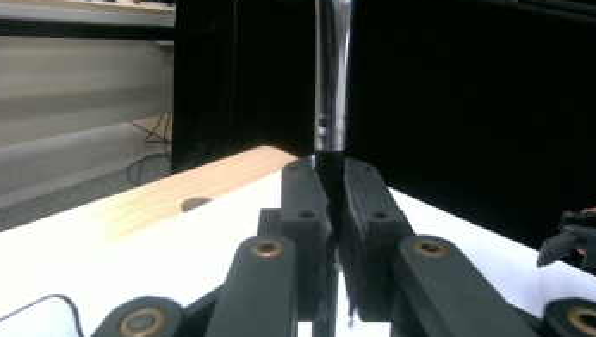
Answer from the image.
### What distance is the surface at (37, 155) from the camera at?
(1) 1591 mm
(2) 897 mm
1

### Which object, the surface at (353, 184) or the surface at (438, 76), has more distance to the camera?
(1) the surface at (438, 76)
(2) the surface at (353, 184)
1

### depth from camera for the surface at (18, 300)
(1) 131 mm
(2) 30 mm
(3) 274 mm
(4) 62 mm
3

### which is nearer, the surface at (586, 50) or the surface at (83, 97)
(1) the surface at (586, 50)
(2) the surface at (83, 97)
1

